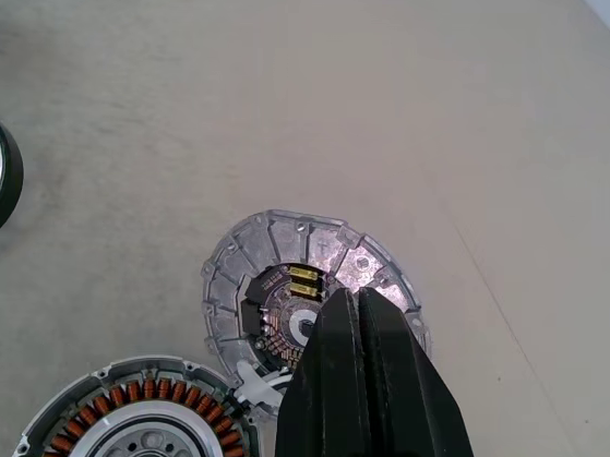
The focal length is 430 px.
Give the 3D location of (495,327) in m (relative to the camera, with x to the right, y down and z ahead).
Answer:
(0.120, 0.062, 0.265)

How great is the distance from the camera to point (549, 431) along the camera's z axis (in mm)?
247

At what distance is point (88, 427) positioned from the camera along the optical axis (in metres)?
0.151

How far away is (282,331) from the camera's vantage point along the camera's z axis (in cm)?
13.6

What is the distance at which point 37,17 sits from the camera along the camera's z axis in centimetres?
26.7

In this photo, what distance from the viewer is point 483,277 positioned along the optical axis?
280 mm

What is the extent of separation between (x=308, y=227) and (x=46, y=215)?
0.170m

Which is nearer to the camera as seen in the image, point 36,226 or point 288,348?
point 288,348

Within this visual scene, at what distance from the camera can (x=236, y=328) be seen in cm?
14.2

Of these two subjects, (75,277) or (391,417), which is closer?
(391,417)

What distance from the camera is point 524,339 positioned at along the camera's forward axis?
268mm

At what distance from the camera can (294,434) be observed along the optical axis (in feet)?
0.209

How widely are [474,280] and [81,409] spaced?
0.754 ft

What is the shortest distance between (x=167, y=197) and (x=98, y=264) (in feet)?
0.171

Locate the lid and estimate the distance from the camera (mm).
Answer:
(289, 257), 129 mm

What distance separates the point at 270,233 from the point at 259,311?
1.02 inches

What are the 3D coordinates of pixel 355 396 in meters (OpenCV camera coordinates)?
(0.008, 0.026, 0.066)

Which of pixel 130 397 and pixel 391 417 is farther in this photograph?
pixel 130 397
